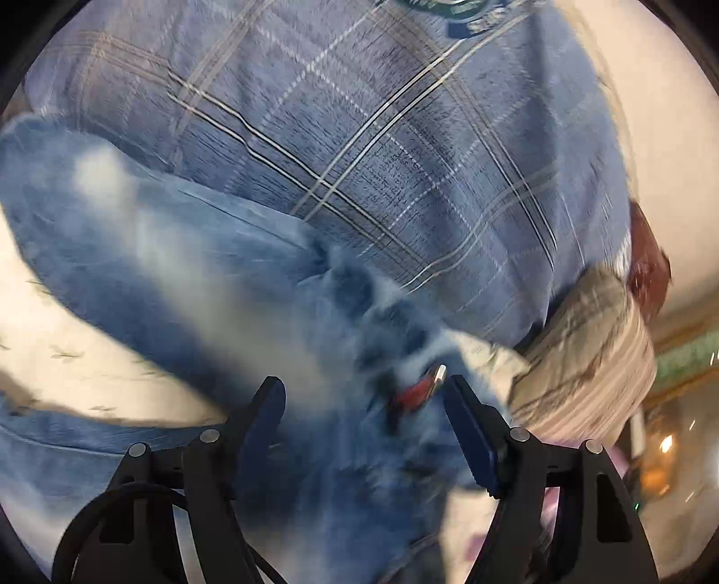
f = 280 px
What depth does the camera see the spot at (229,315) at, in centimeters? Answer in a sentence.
In camera coordinates, the spot at (229,315) has a depth of 18.9 centimeters.
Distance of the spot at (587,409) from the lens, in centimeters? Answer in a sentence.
From the viewpoint of this photo, the spot at (587,409) is 34.8 centimeters away.
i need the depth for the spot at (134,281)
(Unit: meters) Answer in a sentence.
Along the camera's viewing axis, the spot at (134,281) is 0.137 meters out.
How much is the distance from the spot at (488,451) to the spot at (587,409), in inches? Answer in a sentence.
The distance from the spot at (488,451) to the spot at (587,409) is 18.8 inches.
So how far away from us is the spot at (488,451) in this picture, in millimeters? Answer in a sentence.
Measured from the camera, the spot at (488,451) is 69 millimeters away.
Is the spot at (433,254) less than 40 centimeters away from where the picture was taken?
yes
